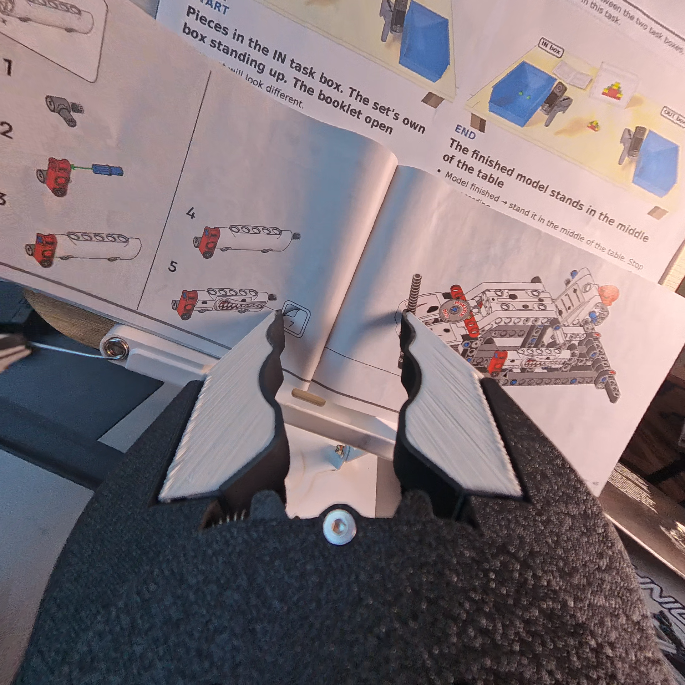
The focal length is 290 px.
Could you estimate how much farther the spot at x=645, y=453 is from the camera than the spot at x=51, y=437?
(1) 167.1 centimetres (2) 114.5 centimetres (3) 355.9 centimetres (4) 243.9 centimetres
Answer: 1
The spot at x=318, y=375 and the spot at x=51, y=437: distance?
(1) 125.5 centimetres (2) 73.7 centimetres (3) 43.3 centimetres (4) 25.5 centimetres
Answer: 4
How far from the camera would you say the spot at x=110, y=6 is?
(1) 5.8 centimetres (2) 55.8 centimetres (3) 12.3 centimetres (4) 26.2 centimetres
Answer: 3
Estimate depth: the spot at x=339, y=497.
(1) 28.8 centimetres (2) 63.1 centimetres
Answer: 1
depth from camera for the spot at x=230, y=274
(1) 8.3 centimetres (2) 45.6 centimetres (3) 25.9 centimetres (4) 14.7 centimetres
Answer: 4
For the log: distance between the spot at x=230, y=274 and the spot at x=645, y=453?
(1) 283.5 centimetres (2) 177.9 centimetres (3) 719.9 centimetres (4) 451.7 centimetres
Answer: 1
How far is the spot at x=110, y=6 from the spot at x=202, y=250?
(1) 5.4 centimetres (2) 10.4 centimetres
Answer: 2
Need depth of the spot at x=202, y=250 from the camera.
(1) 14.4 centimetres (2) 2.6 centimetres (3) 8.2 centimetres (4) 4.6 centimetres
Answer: 1
